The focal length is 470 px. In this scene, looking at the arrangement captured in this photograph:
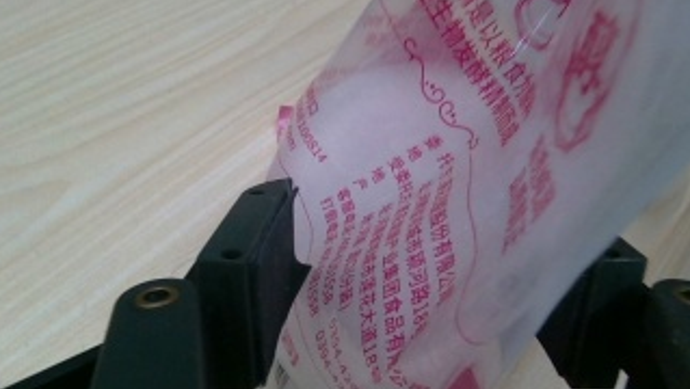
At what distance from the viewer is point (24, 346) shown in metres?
0.14

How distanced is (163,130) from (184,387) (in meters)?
0.16

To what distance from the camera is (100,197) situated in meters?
0.18

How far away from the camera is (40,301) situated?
5.96 inches

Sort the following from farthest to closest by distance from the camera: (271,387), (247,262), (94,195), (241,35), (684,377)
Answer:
(241,35) > (94,195) > (271,387) > (247,262) > (684,377)

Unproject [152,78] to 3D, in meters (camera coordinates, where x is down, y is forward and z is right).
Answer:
(-0.052, 0.218, -0.087)

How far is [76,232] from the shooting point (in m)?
0.17

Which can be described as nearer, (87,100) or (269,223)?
(269,223)

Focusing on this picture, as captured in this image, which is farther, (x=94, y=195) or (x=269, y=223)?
(x=94, y=195)

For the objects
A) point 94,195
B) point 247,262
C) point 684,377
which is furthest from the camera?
point 94,195

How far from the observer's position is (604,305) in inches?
2.86

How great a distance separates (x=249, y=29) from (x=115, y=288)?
150 mm

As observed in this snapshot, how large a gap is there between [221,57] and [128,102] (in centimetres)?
4.9

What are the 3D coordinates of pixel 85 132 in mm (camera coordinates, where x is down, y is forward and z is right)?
(-25, 196, -105)

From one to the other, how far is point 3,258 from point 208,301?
125 millimetres

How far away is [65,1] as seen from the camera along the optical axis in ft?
0.81

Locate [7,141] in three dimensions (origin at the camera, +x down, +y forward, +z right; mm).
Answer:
(-21, 190, -132)

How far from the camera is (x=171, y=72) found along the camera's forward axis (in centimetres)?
22.1

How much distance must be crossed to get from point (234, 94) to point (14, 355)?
12.9 centimetres

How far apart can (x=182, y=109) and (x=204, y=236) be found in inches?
2.65

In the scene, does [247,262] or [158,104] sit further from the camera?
[158,104]

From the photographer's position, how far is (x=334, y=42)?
245mm

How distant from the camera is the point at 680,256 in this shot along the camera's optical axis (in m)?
0.18
